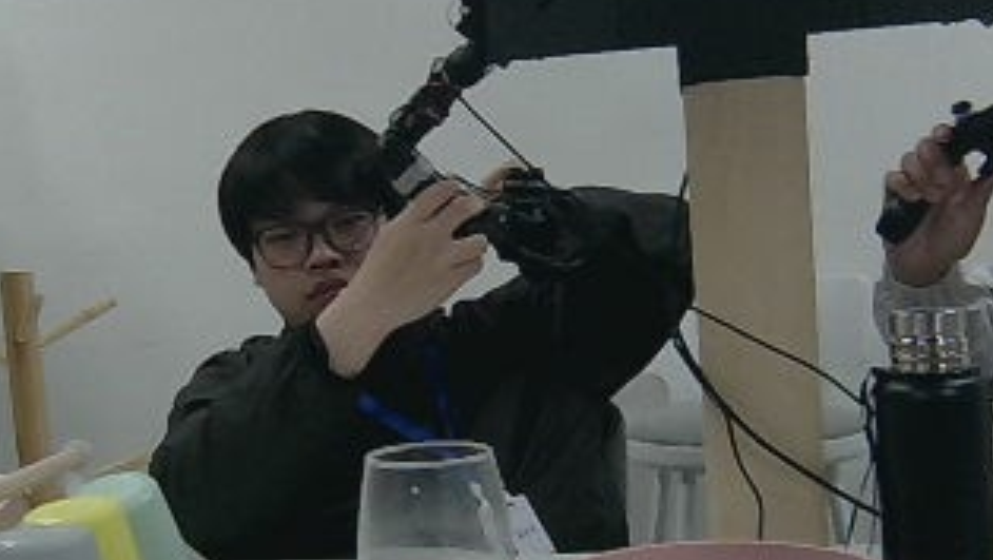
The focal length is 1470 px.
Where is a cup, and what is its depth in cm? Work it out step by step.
Position in the image: (431, 517)
Endpoints: (357, 528), (506, 523)
Apparent size = √((506 - 357)² + (528 - 523)²) = 149 px
Real size ≈ 7.1 cm
Depth = focal length · real size / apparent size = 1470 · 7.1 / 149 = 70.0 cm
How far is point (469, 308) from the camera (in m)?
1.618
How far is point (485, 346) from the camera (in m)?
1.584
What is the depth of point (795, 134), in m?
1.151
